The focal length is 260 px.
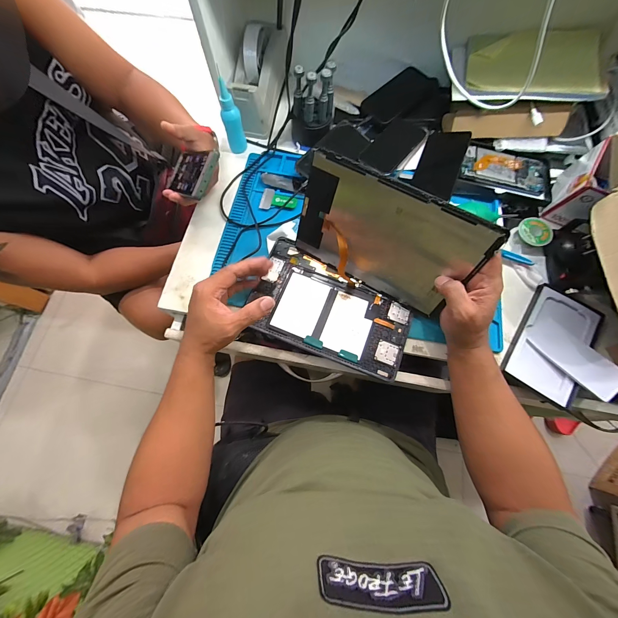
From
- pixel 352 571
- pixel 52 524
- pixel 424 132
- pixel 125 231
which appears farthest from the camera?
pixel 52 524

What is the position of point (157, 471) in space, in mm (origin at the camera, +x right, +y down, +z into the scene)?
(-192, 206, 336)

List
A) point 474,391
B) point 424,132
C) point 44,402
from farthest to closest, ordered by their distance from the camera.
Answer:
1. point 44,402
2. point 424,132
3. point 474,391

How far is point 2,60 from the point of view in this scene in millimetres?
415

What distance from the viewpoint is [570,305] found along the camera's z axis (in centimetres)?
42.2

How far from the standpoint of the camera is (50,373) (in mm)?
1126

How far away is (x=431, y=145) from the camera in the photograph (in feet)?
1.711

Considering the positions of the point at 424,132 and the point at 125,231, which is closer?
the point at 424,132

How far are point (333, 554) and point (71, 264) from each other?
0.640m

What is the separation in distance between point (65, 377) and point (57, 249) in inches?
36.42

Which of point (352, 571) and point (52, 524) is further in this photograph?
point (52, 524)

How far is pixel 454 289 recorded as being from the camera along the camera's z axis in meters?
0.322

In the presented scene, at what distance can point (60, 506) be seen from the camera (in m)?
1.004

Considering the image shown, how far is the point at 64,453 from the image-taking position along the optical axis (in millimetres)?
1066

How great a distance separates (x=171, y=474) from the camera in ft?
1.115

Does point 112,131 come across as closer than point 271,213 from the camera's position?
No

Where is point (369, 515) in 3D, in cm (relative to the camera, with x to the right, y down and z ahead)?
(6.1, 21.1, 27.0)

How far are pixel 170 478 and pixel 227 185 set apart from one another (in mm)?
485

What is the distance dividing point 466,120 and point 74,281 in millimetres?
827

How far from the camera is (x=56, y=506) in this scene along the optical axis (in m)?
1.004

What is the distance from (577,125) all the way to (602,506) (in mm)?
1203

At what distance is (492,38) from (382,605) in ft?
2.736

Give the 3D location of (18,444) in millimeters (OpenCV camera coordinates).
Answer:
(-1168, 545, 1065)
